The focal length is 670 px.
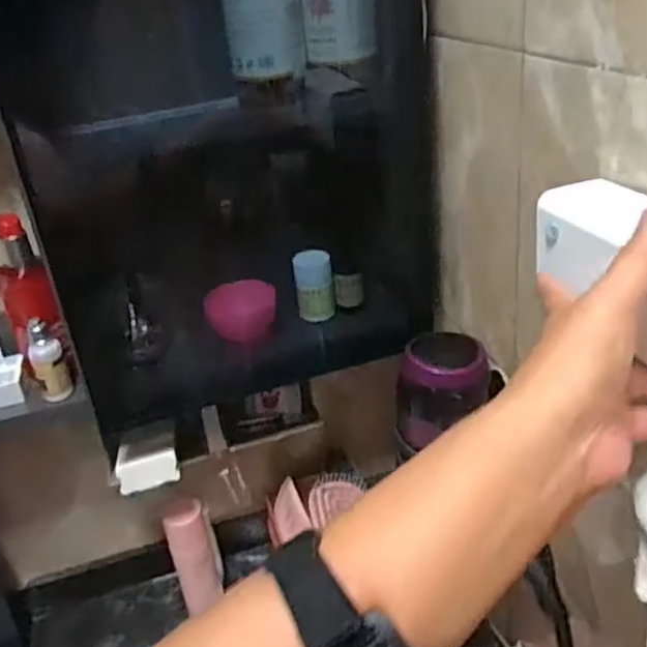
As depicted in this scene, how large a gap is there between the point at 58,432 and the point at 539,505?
25.44 inches

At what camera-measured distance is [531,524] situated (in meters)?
0.286

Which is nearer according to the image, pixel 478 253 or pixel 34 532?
pixel 478 253

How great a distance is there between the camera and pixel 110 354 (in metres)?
0.662

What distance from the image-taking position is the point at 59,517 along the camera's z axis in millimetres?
823

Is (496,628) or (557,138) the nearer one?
(557,138)

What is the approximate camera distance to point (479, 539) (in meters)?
0.281

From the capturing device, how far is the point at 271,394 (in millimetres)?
792

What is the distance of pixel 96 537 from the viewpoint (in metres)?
0.861

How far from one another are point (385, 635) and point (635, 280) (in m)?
0.186

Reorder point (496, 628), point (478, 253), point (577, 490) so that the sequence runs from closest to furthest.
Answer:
point (577, 490)
point (478, 253)
point (496, 628)

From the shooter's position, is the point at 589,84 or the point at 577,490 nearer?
the point at 577,490

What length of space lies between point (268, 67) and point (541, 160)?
25.1cm

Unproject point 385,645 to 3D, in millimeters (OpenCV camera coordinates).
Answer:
(24, 124, 270)

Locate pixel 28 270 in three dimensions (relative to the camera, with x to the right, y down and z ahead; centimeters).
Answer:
(-28.3, -5.1, 62.5)

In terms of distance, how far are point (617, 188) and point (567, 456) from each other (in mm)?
209

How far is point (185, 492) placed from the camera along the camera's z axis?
88.4 cm

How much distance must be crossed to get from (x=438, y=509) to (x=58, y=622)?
2.623ft

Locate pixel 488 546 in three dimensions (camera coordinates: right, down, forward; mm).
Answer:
(66, 90, 282)

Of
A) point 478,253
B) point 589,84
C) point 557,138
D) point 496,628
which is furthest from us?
point 496,628

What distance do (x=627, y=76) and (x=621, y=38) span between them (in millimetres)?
22

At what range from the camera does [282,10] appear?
565mm

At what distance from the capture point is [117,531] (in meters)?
0.865
